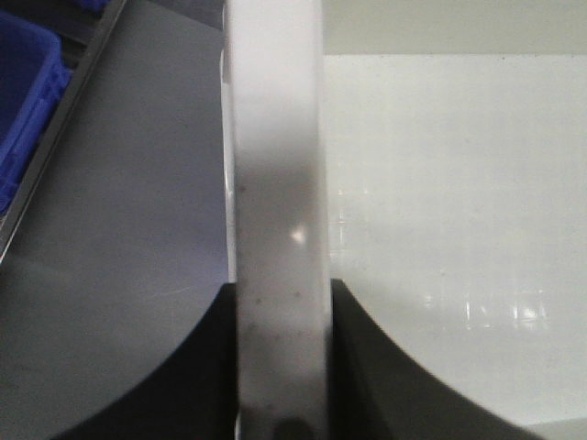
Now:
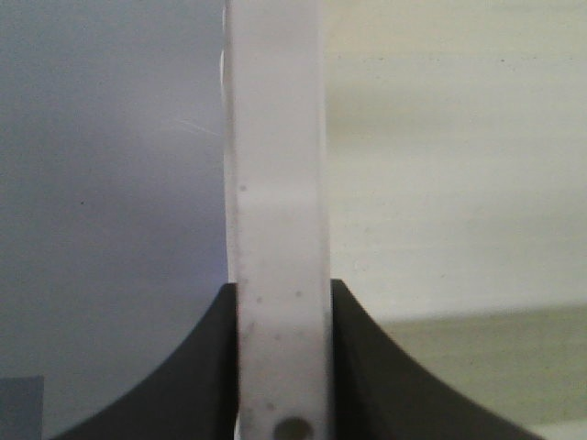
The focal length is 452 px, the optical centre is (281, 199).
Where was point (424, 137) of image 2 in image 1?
[424, 136]
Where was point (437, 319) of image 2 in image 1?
[438, 319]
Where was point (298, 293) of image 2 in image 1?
[298, 295]
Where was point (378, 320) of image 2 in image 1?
[378, 320]
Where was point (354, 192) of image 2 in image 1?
[354, 192]
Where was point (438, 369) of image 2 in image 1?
[439, 370]
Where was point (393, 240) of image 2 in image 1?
[394, 240]
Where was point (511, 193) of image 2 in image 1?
[512, 193]
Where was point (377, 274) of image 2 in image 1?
[377, 274]
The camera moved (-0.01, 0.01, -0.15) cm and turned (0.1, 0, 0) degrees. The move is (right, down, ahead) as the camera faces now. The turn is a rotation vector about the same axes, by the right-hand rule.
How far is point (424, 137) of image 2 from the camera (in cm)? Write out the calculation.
In image 1: (424, 136)
Lens distortion: small
Without the rotation = (424, 136) rotated by (-0.1, 0, 0) degrees = (424, 137)
Parallax in x = 424 − 424 = 0 px, too small to triangulate
Depth ≈ 30.2 cm
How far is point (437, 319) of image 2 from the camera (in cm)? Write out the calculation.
In image 1: (438, 319)
Lens distortion: small
Without the rotation = (438, 319) rotated by (-0.1, 0, 0) degrees = (438, 320)
Parallax in x = 438 − 437 = 1 px, too small to triangulate
Depth ≈ 29.8 cm
